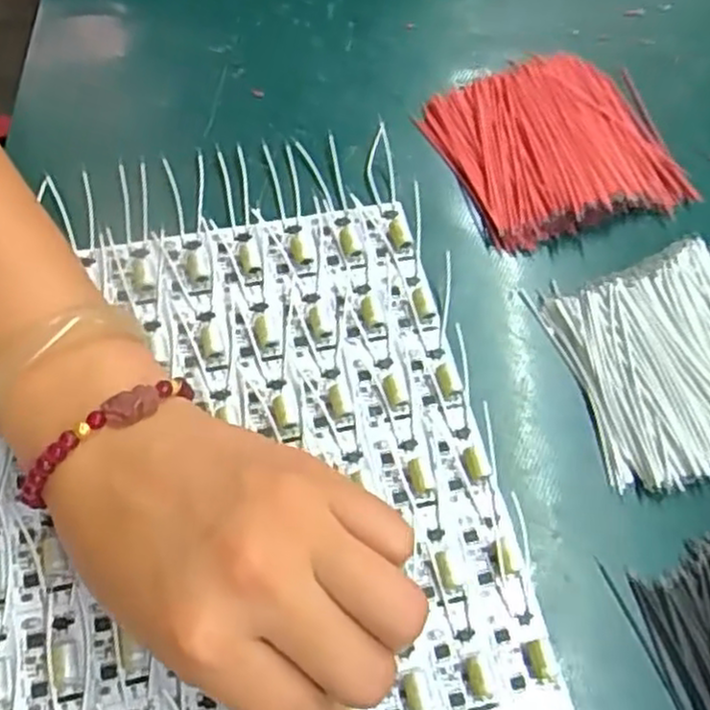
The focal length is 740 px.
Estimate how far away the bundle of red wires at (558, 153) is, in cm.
34.6
